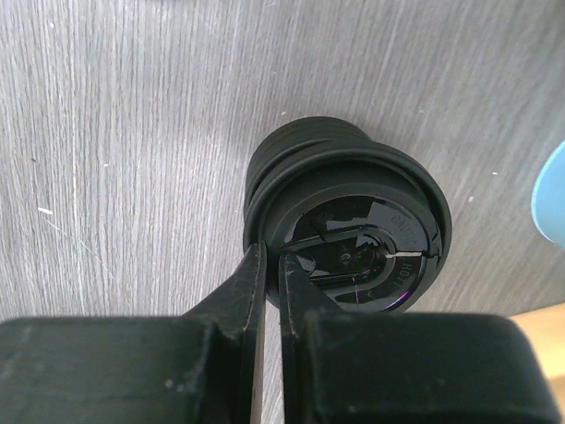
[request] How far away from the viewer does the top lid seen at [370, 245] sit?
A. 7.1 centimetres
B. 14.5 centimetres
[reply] B
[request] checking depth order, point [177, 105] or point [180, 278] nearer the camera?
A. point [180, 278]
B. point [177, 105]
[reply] B
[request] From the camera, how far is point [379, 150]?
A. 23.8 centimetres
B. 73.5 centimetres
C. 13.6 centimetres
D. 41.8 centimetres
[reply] C
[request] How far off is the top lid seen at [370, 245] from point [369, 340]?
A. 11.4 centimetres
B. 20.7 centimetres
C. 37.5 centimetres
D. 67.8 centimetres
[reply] A
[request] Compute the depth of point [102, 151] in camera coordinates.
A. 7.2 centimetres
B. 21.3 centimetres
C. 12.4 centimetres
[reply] B
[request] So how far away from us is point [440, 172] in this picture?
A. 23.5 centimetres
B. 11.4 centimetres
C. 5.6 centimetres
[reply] A
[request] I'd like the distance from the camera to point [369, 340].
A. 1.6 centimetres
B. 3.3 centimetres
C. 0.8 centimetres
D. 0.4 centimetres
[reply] B
